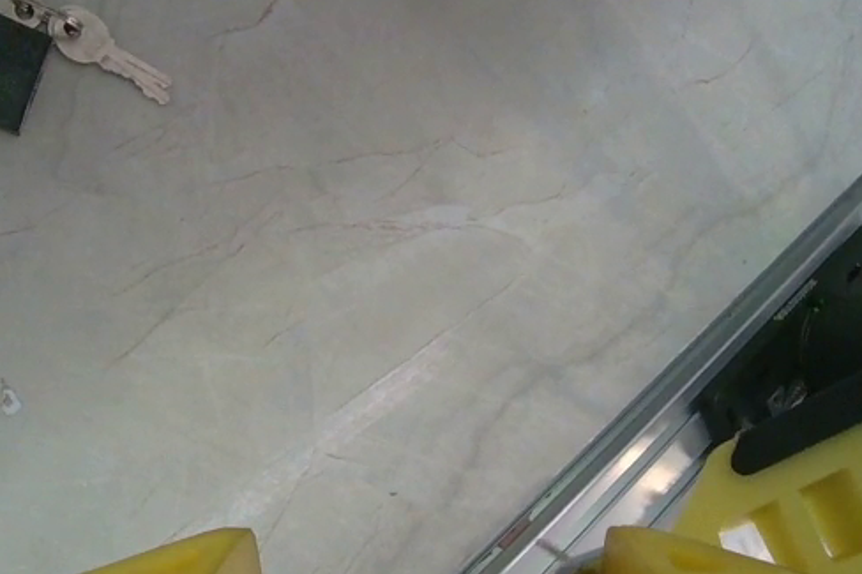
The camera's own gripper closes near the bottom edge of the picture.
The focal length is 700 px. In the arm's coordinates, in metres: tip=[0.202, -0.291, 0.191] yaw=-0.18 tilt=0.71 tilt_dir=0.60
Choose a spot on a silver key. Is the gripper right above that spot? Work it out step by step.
Silver key: at (83, 37)
Where the gripper would land: (168, 414)
Gap right in the image ≈ -0.028 m
Gap up in the image ≈ 0.124 m
Image right, in the arm's axes = (cos(yaw), sin(yaw)) = (cos(-0.18), sin(-0.18)) = (0.984, -0.179)
Image up, in the arm's axes = (-sin(yaw), cos(yaw)) = (0.179, 0.984)
Move = gap right · image right + gap up · image up = -0.028 · (0.984, -0.179) + 0.124 · (0.179, 0.984) = (-0.005, 0.127) m
Target = tip + move = (0.202, -0.291) + (-0.005, 0.127) = (0.197, -0.164) m
Distance to move = √((-0.005)² + 0.127²) = 0.127 m
Lined up (within 0.02 m)? 0.127 ≥ 0.02, so no
